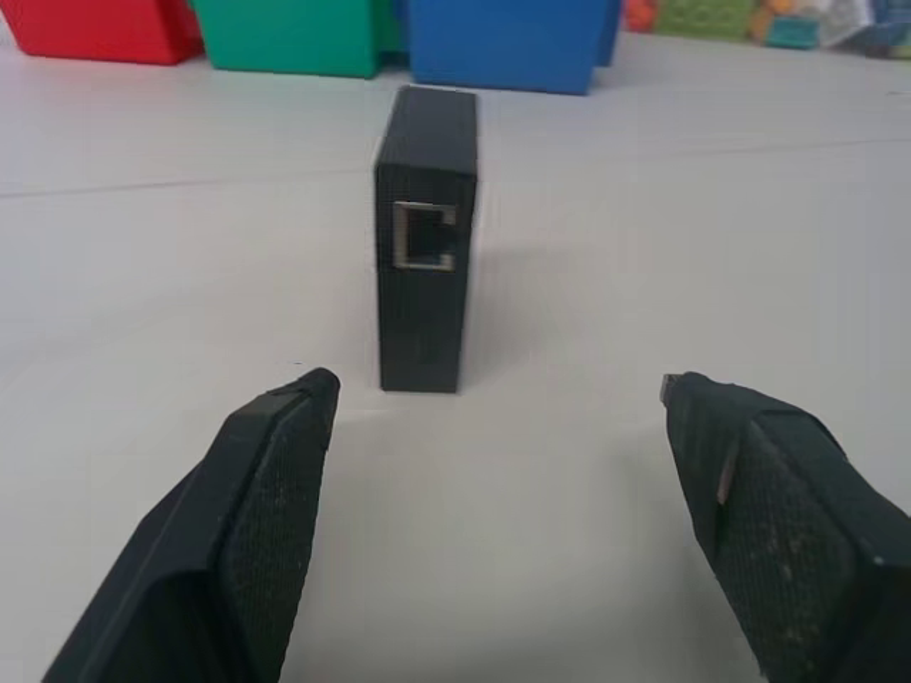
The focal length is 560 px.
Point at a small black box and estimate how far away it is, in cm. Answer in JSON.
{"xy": [429, 155], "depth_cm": 10.1}
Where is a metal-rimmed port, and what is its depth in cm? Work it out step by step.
Position in the image: (424, 235)
Edge pixels: (424, 204), (424, 269)
Apparent size = 269 - 204 = 65 px
Physical size ~ 1.3 cm
Depth = focal length * physical size / apparent size = 560 * 1.3 / 65 = 11.2 cm
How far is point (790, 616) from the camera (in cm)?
6.6
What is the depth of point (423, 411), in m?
0.123
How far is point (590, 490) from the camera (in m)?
0.107
